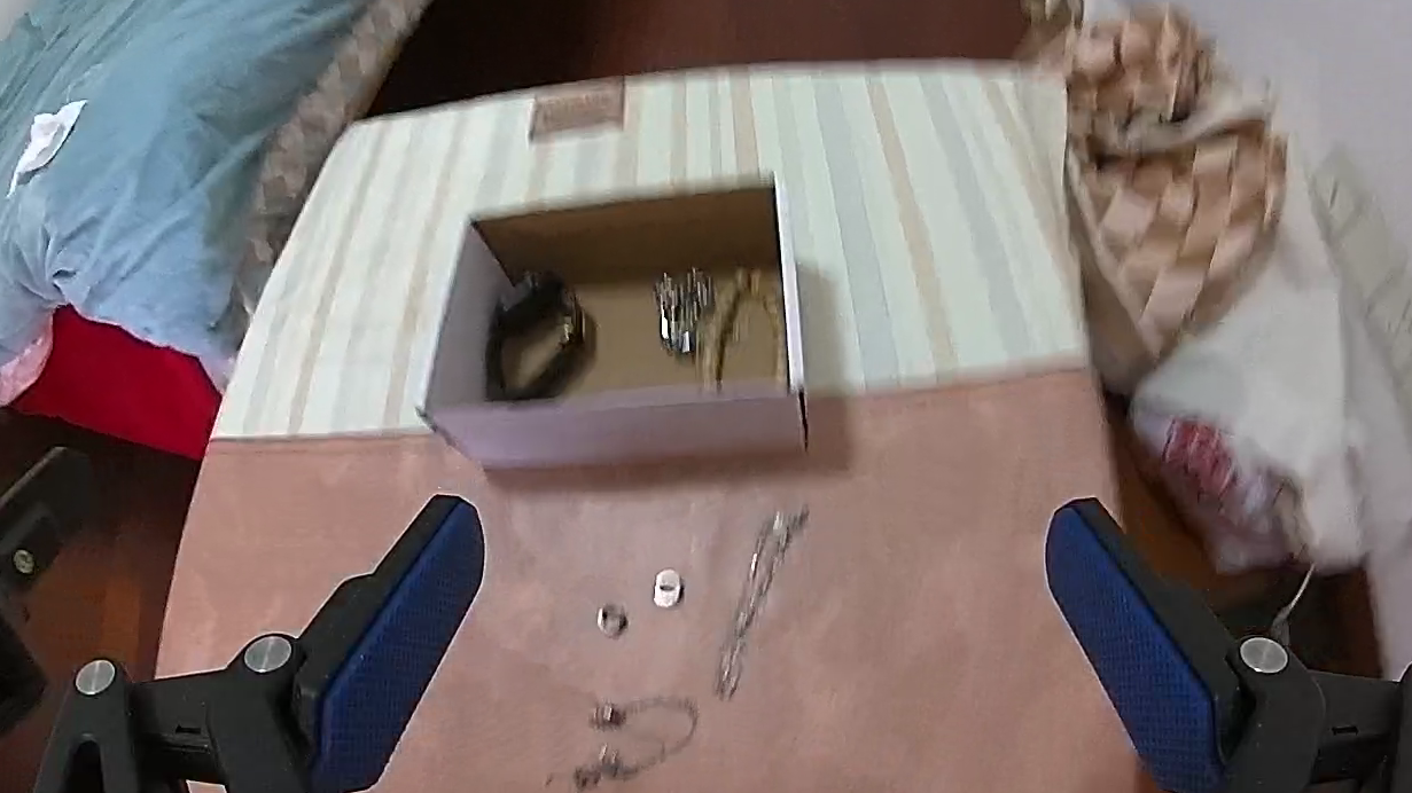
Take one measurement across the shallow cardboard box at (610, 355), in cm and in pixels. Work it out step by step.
Real span ≈ 13.7 cm
Edges: (600, 201), (617, 462)
Span in pixels = sqrt((617 - 600)^2 + (462 - 201)^2) = 262 px
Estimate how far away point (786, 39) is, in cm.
125.1
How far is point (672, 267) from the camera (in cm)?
40.6
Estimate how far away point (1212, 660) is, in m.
0.06
